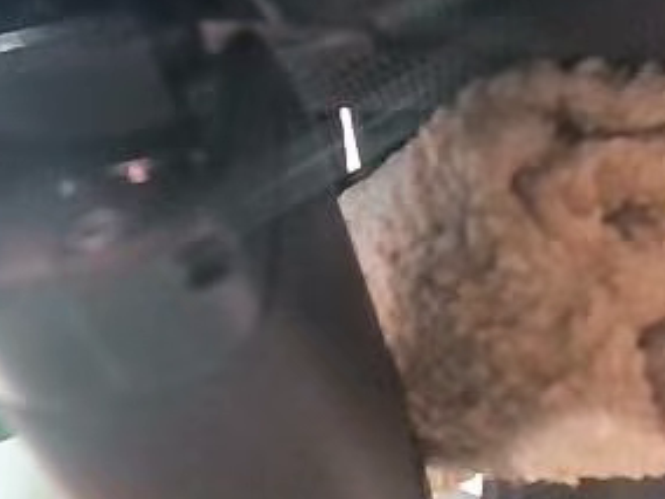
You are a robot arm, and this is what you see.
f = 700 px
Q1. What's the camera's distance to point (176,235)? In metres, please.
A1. 0.057 metres

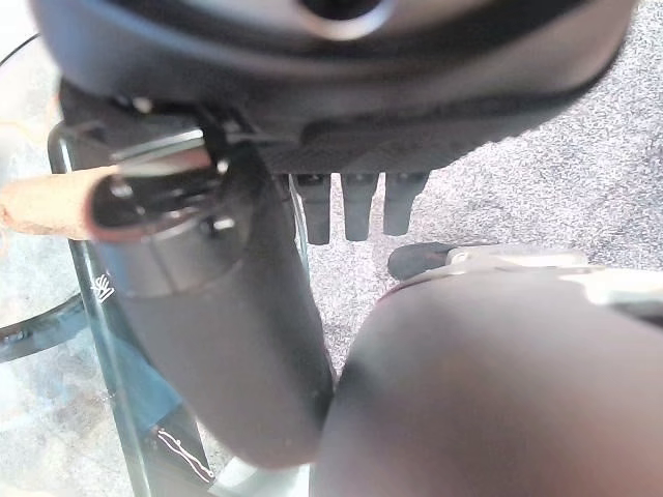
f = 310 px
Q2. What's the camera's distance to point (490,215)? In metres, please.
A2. 0.545 metres

